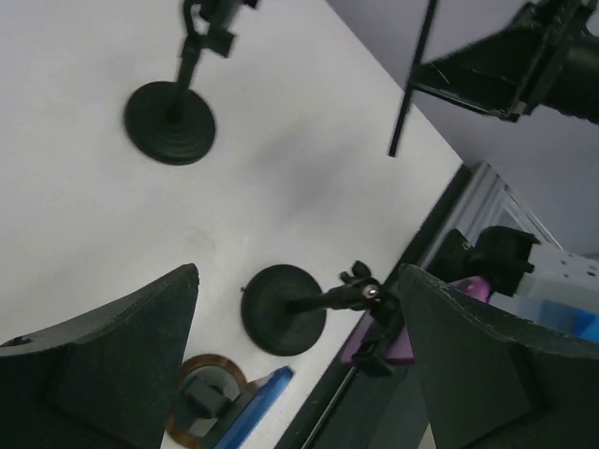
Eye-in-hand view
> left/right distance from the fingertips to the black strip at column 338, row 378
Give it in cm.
4.8 centimetres right, more or less.
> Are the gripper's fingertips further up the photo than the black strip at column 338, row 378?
Yes.
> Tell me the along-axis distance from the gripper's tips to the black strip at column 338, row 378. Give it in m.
About 0.068 metres along the axis.
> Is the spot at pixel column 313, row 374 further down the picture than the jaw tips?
Yes.
